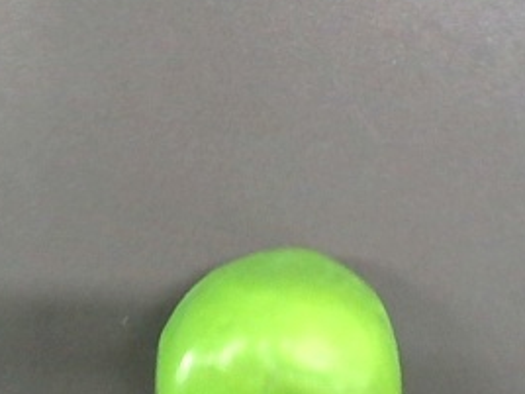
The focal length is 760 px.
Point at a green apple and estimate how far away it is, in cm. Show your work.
Pixel: (279, 385)
Endpoints: (157, 381), (400, 381)
Span in pixels = 400 - 157 = 243 px
True span ≈ 6.9 cm
Depth = focal length · true span / span in pixels = 760 · 6.9 / 243 = 21.6 cm
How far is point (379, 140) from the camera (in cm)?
27.4
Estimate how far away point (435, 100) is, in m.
0.28
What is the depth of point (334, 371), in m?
0.20
